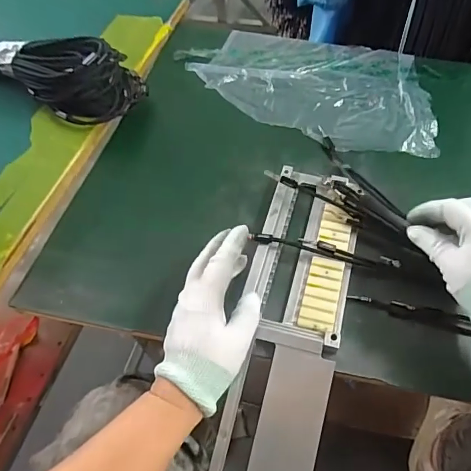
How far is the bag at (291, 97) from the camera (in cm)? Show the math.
Edge pixels: (173, 58), (428, 92)
True size: about 36.2 cm
Size in the image = sqrt((428 - 173)^2 + (92 - 58)^2) = 257 px
Focal length: about 420 px
Distance from the camera = focal length * true size / size in the image = 420 * 36.2 / 257 = 59.2 cm
